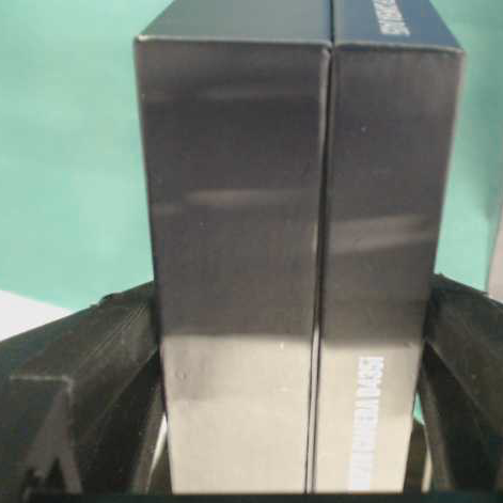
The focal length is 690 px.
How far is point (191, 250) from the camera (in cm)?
12.9
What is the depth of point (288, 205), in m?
0.124
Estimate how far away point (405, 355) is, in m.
0.139
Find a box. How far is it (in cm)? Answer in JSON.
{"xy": [233, 72], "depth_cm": 11.0}
